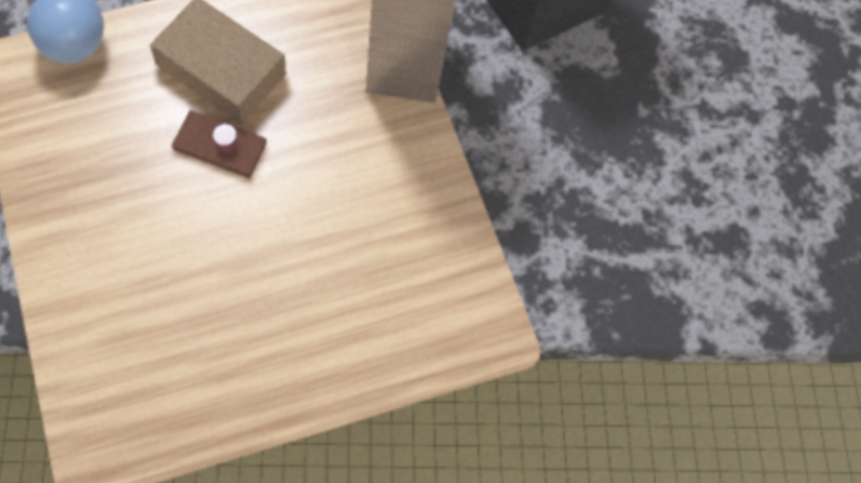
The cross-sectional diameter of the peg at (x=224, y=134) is 0.016 metres.
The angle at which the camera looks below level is 69 degrees.
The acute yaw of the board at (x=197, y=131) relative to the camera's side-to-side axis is 20 degrees.
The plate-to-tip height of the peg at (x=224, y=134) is 0.013 metres.
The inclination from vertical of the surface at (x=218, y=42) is 90 degrees.
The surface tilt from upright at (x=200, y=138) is 90 degrees.
